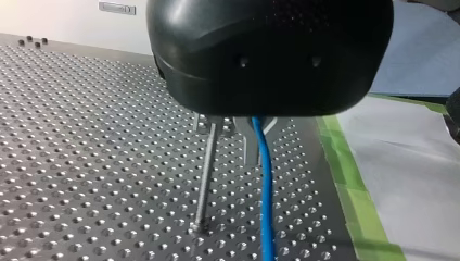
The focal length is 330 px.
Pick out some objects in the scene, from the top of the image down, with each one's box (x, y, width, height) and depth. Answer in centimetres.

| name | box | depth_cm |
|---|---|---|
| white paper sheet | [337, 98, 123, 163] | 50.7 |
| green tape | [318, 116, 88, 145] | 34.8 |

